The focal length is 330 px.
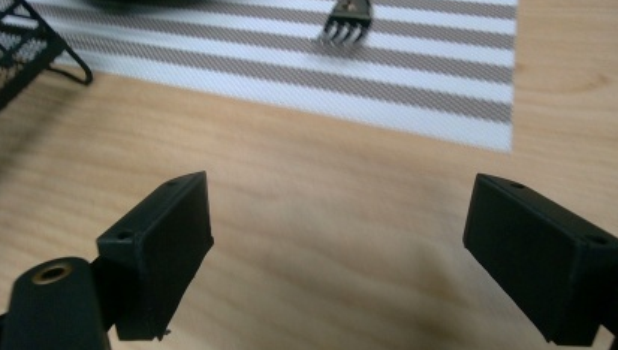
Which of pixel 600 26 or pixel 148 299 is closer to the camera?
pixel 148 299

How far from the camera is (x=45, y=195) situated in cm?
14.6

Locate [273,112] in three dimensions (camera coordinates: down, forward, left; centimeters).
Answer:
(-2.9, 15.4, 1.7)

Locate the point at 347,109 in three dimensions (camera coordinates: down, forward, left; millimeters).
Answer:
(-30, 151, -18)

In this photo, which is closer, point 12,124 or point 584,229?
point 584,229

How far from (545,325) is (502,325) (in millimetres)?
42

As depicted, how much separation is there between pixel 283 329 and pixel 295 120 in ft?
0.289

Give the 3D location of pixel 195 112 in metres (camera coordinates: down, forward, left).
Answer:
(-0.031, 0.160, 0.056)

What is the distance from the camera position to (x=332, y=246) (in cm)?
12.2

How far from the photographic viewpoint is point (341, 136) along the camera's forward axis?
0.144 m

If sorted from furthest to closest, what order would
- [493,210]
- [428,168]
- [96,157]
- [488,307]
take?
1. [96,157]
2. [428,168]
3. [488,307]
4. [493,210]

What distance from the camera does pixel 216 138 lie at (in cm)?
15.1

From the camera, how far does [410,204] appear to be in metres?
0.126

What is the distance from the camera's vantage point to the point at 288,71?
166 mm

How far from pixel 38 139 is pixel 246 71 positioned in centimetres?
11.2

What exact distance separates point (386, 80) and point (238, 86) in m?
0.074

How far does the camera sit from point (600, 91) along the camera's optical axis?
141mm

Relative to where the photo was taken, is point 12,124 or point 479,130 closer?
point 479,130

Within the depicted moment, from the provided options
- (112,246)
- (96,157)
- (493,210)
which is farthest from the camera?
(96,157)

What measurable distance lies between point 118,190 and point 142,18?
122 millimetres

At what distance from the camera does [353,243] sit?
122 mm

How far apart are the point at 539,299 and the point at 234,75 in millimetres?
154

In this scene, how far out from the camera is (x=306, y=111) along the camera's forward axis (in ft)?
0.500
